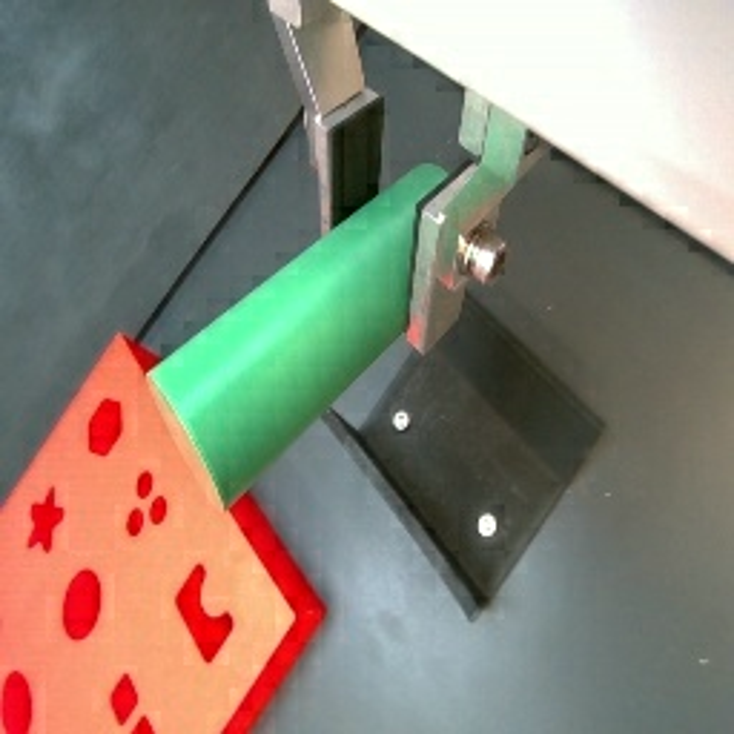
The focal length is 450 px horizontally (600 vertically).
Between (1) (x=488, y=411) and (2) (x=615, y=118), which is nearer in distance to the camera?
(2) (x=615, y=118)

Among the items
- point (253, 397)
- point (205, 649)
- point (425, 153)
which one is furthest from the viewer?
point (425, 153)

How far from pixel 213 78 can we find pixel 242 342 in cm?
33.6

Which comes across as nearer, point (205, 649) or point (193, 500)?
point (205, 649)

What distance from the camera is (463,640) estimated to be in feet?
0.903

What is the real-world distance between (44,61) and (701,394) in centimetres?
49.7

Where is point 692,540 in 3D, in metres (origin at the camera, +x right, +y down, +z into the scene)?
(0.187, 0.072, 0.249)

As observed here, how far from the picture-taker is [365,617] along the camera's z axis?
29.7 centimetres

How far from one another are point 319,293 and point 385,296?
0.90 inches

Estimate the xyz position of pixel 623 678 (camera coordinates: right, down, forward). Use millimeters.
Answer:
(146, 127, 245)

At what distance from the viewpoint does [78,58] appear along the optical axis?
35.5 centimetres

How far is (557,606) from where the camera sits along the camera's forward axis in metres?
0.263

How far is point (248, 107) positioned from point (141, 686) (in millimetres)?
348

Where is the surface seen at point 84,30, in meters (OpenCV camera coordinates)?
(-0.217, -0.202, 0.352)

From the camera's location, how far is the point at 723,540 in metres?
0.245

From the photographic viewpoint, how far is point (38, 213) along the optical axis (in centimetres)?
36.9

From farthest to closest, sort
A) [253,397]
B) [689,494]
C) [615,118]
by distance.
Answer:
1. [689,494]
2. [253,397]
3. [615,118]

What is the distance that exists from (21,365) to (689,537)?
0.506 metres

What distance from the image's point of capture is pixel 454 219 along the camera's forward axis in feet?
0.399

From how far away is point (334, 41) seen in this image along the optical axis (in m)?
0.133

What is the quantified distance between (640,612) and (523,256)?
182 millimetres

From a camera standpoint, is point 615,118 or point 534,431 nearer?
point 615,118

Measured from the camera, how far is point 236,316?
0.124m
